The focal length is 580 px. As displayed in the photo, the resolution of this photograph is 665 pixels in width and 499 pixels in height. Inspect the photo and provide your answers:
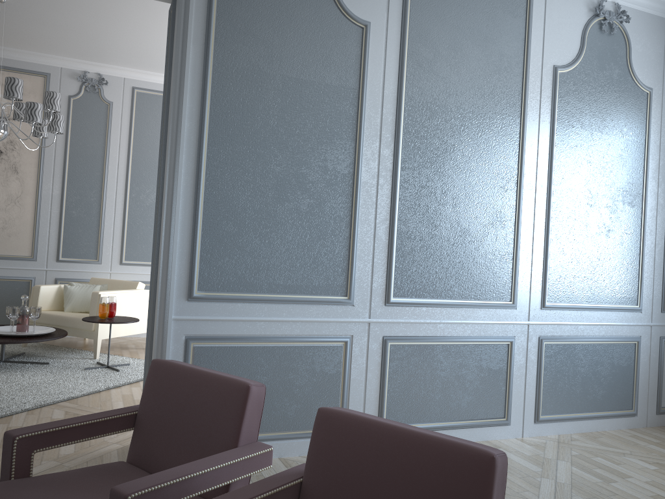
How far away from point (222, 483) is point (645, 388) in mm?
3250

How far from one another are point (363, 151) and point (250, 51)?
2.40 ft

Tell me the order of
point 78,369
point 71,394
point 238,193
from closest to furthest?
point 238,193 → point 71,394 → point 78,369

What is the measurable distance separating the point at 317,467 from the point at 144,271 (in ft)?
16.6

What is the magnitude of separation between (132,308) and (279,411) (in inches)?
110

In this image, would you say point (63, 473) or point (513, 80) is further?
point (513, 80)

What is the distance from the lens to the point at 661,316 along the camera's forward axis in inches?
148

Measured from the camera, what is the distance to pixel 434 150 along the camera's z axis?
3.09 meters

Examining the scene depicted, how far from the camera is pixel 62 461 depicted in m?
2.55

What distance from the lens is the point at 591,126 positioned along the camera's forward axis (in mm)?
3518

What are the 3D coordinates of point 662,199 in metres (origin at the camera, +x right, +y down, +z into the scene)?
(2.15, -0.26, 3.75)

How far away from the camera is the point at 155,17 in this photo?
4.50m

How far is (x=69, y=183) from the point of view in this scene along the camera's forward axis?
5718 millimetres

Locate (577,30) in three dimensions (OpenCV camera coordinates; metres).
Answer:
(1.48, -1.26, 3.47)

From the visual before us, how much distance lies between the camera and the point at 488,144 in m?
3.22

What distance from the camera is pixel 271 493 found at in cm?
126

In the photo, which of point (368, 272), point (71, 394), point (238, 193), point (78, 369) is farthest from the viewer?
point (78, 369)

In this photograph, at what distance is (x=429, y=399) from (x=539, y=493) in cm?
72

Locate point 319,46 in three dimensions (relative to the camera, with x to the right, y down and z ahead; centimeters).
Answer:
(-7, -95, 283)

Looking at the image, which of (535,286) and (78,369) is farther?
(78,369)

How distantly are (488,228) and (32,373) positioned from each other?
10.8 ft

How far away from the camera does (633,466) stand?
2941 millimetres

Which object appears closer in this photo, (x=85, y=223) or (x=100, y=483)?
(x=100, y=483)
